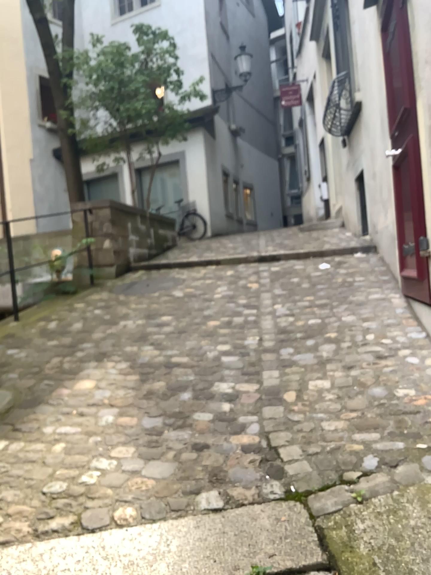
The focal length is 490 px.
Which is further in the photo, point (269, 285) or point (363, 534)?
point (269, 285)

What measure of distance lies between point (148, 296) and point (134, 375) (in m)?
1.68

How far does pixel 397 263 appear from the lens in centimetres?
326

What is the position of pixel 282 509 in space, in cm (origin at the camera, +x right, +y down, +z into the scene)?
(21, 69, 146)

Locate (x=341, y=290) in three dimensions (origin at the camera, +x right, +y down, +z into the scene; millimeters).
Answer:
(995, 67, 3814)

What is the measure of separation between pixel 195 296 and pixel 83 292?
1.32 meters

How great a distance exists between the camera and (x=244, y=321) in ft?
10.9

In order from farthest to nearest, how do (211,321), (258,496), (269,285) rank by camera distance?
1. (269,285)
2. (211,321)
3. (258,496)

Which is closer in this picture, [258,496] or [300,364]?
[258,496]

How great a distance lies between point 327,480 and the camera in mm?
1571

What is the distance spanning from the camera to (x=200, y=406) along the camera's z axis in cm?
219

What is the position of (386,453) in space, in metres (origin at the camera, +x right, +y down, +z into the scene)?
(0.58, 0.59, 1.65)

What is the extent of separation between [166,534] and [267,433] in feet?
2.09

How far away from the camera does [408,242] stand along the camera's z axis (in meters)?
2.93

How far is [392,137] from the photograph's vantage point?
2.75 meters

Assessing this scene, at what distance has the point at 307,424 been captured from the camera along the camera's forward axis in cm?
192

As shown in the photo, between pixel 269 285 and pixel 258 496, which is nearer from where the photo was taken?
pixel 258 496

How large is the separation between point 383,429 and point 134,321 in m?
2.13

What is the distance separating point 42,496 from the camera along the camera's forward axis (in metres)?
1.61

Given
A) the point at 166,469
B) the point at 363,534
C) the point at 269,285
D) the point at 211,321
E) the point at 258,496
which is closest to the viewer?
the point at 363,534

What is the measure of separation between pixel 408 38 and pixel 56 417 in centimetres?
237

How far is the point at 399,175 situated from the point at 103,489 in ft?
7.54

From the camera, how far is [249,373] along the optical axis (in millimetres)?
2488
